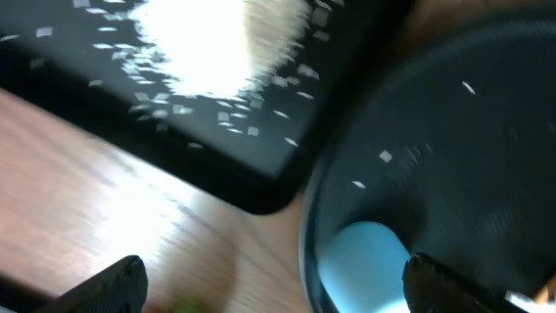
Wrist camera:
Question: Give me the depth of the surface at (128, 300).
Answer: ~84mm

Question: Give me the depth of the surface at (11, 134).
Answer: ~220mm

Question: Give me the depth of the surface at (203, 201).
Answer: ~248mm

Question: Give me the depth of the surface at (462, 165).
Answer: ~262mm

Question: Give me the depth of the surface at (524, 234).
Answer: ~287mm

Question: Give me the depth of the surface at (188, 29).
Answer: ~212mm

